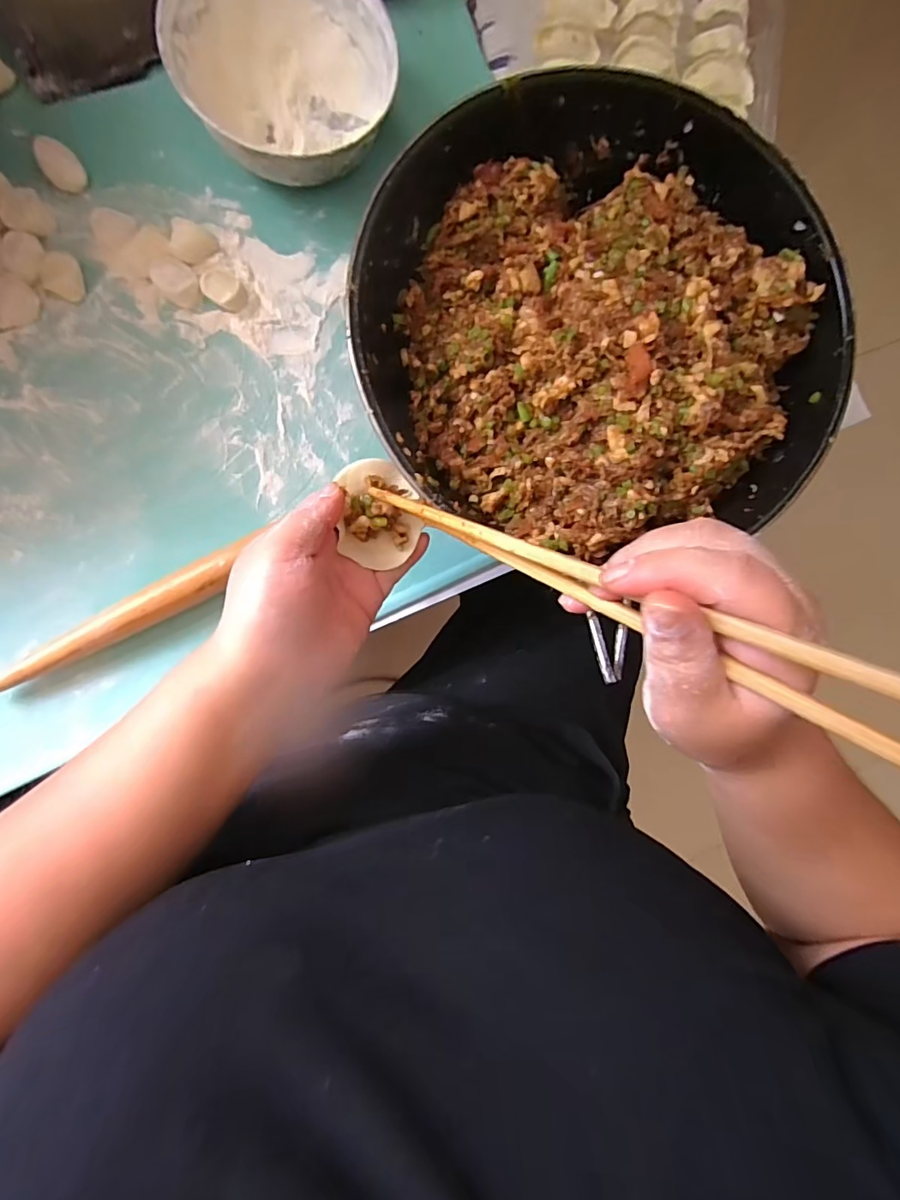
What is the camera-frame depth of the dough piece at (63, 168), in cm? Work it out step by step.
Edge pixels: (35, 136), (82, 192)
Real size parallel to the image plane ≈ 5.0 cm
Apparent size = sqrt((82 - 35)^2 + (192 - 136)^2) = 73 px
Focal length ≈ 520 px
Distance = focal length * real size / apparent size = 520 * 5.0 / 73 = 35.6 cm
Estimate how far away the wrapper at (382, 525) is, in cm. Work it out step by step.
Edge pixels: (378, 459), (378, 572)
Real size parallel to the image plane ≈ 6.4 cm
Apparent size = 572 - 459 = 113 px
Distance = focal length * real size / apparent size = 520 * 6.4 / 113 = 29.5 cm
